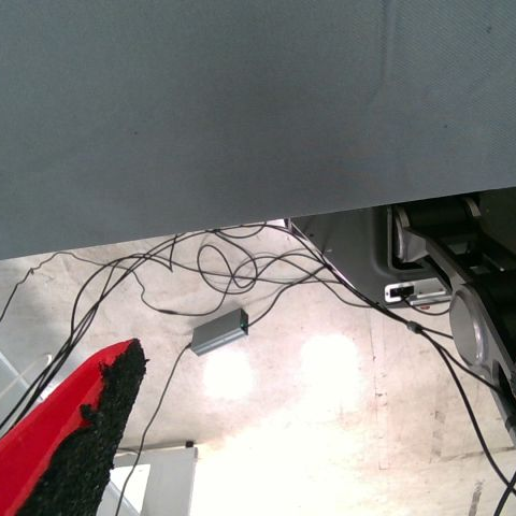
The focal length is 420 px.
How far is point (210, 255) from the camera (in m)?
1.295
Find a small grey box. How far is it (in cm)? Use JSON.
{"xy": [219, 333], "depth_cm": 139.0}
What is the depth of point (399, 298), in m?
1.016
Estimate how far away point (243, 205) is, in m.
0.233
